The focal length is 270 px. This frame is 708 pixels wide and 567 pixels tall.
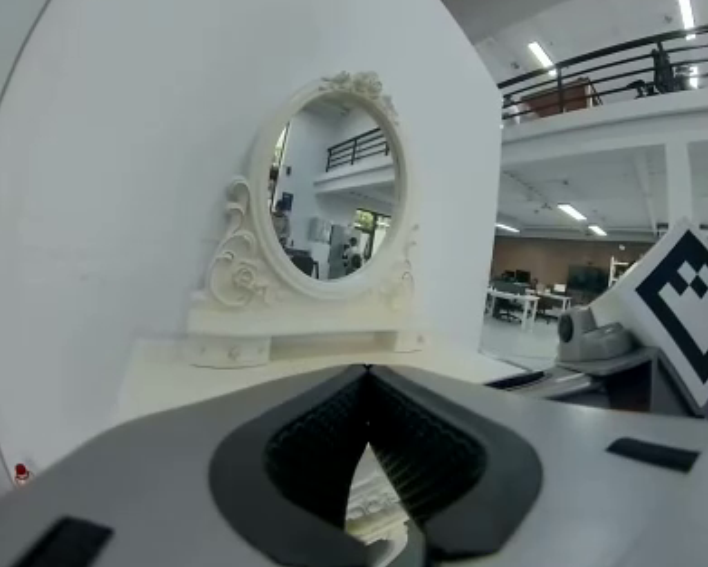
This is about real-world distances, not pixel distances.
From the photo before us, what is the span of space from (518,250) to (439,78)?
6.491 meters

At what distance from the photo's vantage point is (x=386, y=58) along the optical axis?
0.767 metres

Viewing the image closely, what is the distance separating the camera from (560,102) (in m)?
2.287

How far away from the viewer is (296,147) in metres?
0.702

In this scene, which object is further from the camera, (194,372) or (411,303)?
(411,303)

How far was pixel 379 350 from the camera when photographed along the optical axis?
849mm

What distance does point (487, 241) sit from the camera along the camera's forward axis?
1.241 metres

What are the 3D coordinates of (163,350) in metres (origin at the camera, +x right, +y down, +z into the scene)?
(-0.436, 0.168, 0.577)

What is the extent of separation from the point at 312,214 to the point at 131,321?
56.2 cm

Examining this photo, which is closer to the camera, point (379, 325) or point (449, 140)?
point (379, 325)

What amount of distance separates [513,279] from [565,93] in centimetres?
475.6

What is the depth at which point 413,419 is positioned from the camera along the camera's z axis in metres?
0.088

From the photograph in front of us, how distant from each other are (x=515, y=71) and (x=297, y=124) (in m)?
5.767

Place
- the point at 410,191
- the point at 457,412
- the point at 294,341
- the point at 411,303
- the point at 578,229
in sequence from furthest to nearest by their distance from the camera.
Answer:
the point at 578,229 → the point at 411,303 → the point at 410,191 → the point at 294,341 → the point at 457,412

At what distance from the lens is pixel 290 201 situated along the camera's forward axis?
729 mm

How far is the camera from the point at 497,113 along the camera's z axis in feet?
3.822

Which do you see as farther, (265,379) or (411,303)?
(411,303)

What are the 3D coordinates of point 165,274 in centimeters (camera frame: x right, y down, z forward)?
(-46.7, -0.7, 61.8)

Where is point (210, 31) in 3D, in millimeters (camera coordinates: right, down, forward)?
(-413, -660, 507)

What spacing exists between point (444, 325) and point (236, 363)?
83.9cm

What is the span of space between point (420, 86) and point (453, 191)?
0.450m

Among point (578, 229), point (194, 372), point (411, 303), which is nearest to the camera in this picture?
point (194, 372)

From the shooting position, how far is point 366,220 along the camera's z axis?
2.914ft
